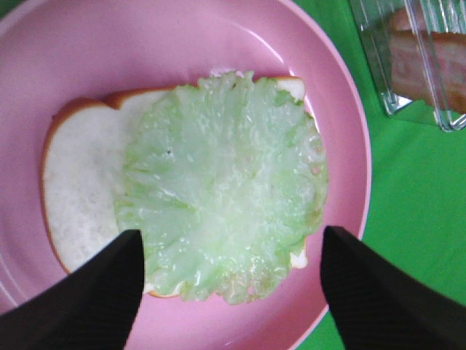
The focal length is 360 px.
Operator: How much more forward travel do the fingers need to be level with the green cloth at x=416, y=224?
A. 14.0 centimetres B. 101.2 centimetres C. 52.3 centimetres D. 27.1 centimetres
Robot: A. 14.0 centimetres
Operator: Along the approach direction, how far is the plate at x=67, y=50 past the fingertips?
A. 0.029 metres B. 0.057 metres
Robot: B. 0.057 metres
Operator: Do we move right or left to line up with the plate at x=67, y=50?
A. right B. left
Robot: B. left
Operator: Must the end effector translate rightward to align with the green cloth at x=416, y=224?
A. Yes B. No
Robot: A. Yes
